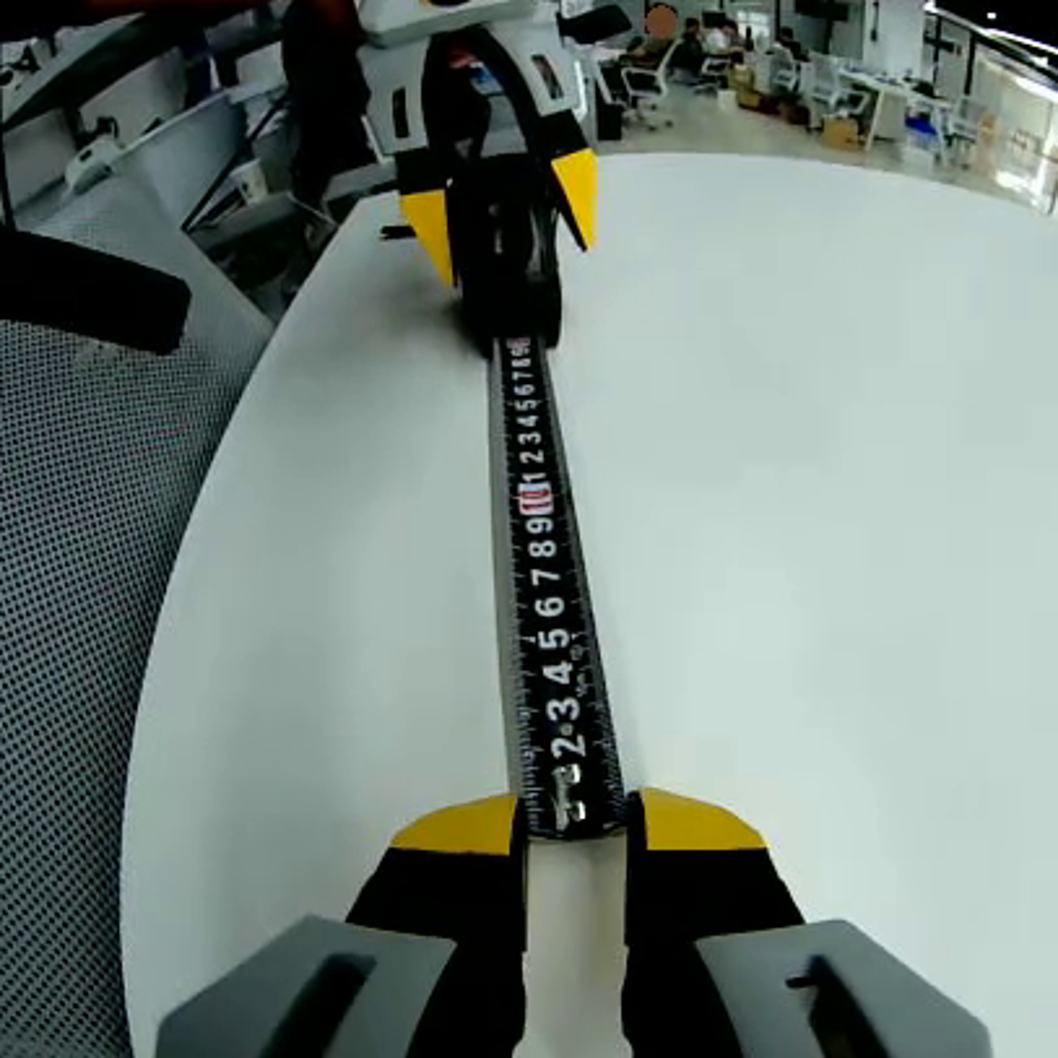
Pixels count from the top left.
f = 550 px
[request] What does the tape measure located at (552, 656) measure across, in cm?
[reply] My estimate is 2.4 centimetres.
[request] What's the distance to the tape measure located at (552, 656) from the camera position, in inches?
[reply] I'd say 5.6 inches.
